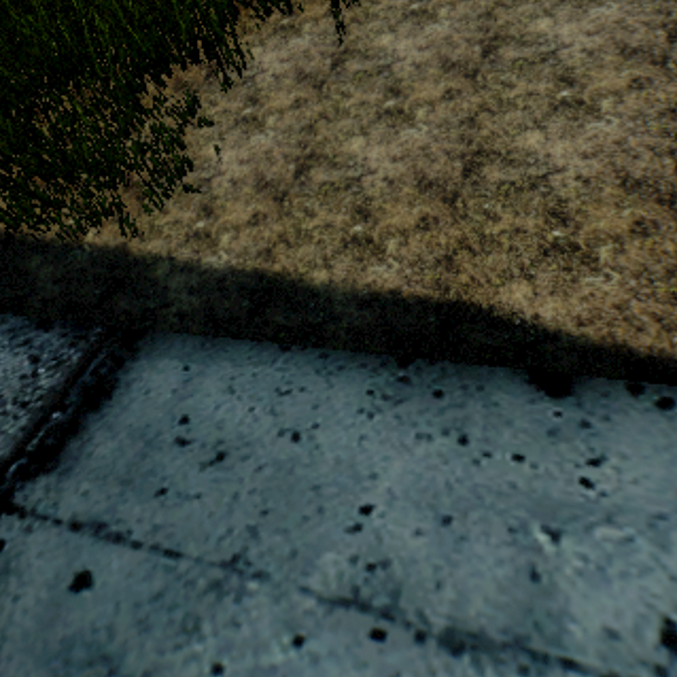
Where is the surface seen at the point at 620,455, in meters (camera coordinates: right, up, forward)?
(1.02, -0.40, 2.76)

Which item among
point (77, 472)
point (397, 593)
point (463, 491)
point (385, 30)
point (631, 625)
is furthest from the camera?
point (385, 30)

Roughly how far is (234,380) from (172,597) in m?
1.06

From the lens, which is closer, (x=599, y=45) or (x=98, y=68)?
(x=599, y=45)

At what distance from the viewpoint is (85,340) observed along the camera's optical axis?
12.3 ft

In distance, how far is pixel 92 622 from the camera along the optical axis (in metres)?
2.53

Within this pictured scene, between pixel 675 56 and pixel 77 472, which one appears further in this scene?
pixel 675 56

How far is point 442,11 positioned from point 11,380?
11.9 ft

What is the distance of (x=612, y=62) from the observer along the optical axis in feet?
12.8

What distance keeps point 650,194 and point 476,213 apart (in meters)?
0.80

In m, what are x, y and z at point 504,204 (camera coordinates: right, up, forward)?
(0.84, 0.71, 3.59)

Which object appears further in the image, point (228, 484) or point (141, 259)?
point (141, 259)

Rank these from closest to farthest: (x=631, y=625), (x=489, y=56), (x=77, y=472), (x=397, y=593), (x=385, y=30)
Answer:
(x=631, y=625) < (x=397, y=593) < (x=77, y=472) < (x=489, y=56) < (x=385, y=30)

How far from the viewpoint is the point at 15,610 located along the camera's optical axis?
2.60 m

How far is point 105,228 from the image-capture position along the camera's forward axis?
167 inches

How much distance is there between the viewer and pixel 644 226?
3.35 m

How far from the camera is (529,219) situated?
351 cm

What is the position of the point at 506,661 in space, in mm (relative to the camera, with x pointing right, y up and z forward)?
(480, -942, 2297)

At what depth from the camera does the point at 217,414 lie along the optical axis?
10.5 feet

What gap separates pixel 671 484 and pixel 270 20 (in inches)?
163

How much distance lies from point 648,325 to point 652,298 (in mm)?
142

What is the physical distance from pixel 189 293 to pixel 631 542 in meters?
2.38

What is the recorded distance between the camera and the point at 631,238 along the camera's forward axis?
10.9 feet
